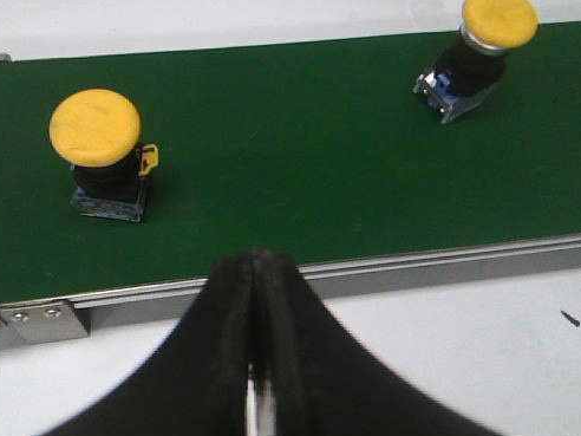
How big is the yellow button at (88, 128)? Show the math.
True size ~ 3.7 cm
Edges: (50, 128), (141, 128)
Size in the image = 141 - 50 = 91 px
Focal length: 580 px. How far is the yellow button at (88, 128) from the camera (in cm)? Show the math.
Distance from the camera = focal length * true size / size in the image = 580 * 3.7 / 91 = 23.6 cm
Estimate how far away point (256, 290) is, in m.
0.107
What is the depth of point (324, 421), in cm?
6.3
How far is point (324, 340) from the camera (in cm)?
8.1
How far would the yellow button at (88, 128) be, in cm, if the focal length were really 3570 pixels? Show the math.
Distance from the camera = focal length * true size / size in the image = 3570 * 3.7 / 91 = 145.2 cm
